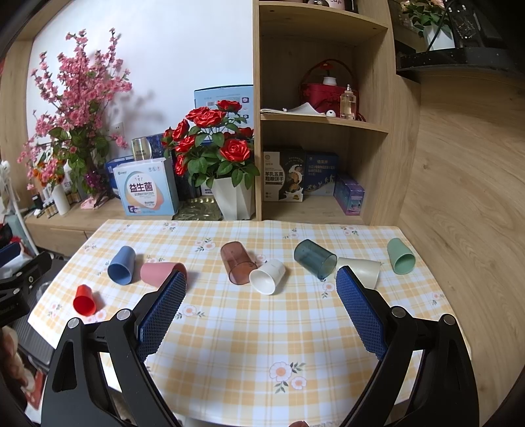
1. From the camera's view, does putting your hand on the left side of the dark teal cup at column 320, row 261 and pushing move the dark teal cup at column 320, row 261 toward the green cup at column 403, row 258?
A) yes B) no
A)
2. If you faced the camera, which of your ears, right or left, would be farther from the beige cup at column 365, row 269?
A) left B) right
B)
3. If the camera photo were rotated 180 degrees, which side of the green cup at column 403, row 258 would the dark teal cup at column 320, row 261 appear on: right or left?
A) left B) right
B)
